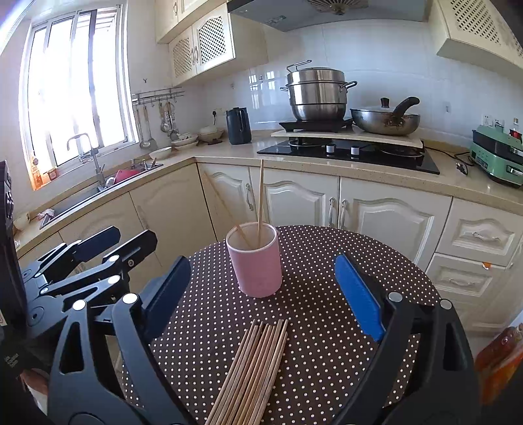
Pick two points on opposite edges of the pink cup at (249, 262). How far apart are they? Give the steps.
Physical size ≈ 7.6 cm
Edges: (232, 265), (280, 257)
Apparent size = sqrt((280 - 232)^2 + (265 - 257)^2) = 49 px
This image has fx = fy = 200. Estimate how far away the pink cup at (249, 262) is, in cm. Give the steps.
Depth = focal length * physical size / apparent size = 200 * 7.6 / 49 = 31.0 cm
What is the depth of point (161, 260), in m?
1.037
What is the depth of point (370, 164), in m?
0.612
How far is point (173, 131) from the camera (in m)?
1.494
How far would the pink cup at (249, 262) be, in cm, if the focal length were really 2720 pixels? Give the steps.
Depth = focal length * physical size / apparent size = 2720 * 7.6 / 49 = 421.9 cm
